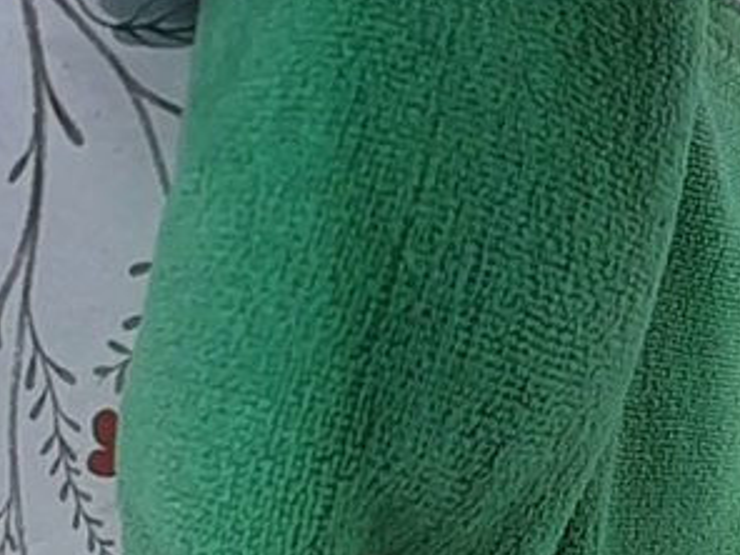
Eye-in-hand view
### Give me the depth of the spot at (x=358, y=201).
8.2 cm

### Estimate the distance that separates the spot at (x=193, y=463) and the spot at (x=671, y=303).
9.4 cm

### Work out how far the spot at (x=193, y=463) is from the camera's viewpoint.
8.0 cm

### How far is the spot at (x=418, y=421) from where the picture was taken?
8.5 cm

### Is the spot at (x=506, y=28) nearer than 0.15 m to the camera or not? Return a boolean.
True

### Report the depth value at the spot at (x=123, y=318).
12.0 cm

